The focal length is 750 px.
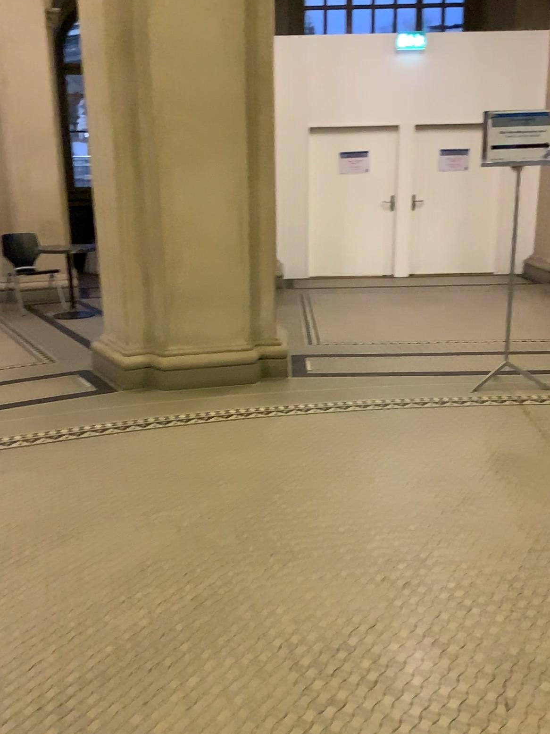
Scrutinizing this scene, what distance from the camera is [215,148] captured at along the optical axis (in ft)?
16.1

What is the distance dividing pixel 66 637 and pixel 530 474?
2259mm

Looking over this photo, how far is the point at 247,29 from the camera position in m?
4.77

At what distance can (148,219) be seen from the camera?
492 centimetres

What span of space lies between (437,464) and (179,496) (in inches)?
50.4

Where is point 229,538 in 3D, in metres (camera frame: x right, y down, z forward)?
(-0.18, 0.68, 2.97)

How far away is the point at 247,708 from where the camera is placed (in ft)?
6.57

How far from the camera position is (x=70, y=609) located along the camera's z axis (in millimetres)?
2473

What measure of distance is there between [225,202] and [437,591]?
10.5ft

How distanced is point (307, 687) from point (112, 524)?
129 centimetres

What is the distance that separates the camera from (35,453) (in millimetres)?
3917

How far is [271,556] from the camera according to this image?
2823 mm

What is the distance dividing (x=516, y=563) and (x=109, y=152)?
359cm

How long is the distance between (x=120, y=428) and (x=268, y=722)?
100 inches

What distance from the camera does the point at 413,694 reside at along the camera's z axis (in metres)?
2.05

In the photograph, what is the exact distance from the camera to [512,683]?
6.83 ft

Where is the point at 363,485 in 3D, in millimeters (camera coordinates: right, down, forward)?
(410, 547, 3458)

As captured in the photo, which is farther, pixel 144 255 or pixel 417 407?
pixel 144 255

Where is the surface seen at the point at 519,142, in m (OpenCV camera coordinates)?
(1.56, -1.43, 4.83)
